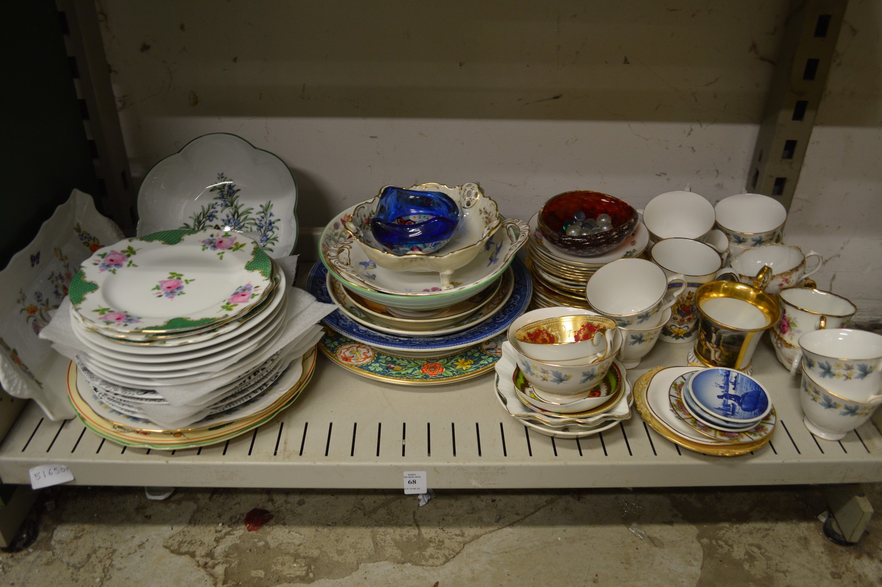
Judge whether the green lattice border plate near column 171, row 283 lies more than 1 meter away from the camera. no
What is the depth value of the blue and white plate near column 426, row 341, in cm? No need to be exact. around 89 centimeters
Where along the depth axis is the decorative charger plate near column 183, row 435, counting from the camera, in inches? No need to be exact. around 32 inches
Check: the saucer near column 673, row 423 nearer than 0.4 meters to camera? no
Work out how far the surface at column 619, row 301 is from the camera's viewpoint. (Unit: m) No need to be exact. around 0.95 meters
